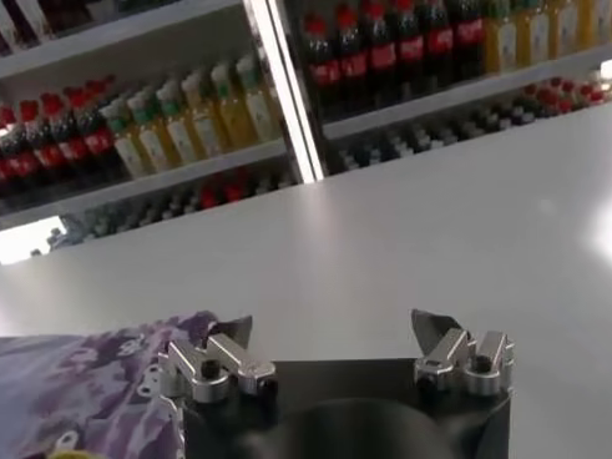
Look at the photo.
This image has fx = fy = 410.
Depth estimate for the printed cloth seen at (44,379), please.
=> 0.36 metres
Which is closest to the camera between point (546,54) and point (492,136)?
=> point (492,136)
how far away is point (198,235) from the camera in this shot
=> 0.52 metres
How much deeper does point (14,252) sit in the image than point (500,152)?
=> 1.52 metres
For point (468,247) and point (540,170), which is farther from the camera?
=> point (540,170)
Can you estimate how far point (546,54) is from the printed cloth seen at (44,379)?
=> 1.16 metres
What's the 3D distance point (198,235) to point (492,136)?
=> 0.40 metres
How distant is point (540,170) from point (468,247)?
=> 0.15 metres
